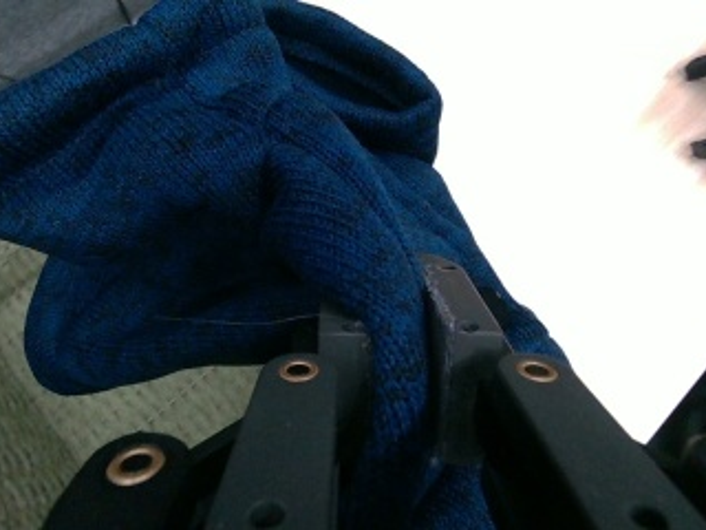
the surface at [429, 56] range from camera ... 48.2 cm.
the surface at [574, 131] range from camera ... 46.5 cm.
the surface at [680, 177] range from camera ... 45.5 cm.
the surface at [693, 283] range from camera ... 42.6 cm.
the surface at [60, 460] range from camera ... 34.8 cm.
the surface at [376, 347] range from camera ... 8.6 cm.
